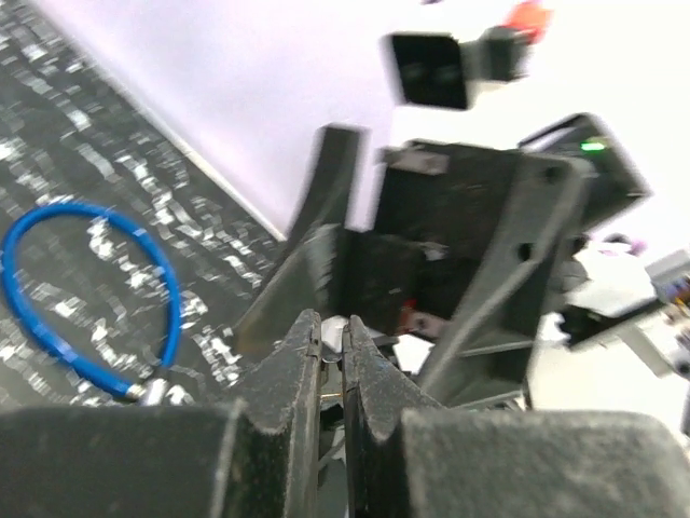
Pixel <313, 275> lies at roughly 8.5 in from the camera.
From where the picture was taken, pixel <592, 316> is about 20.1 in away.
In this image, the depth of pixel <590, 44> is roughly 22.5 in.
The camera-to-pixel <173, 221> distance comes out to 24.0 in.
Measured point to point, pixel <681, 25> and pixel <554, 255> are 21.4 in apart.
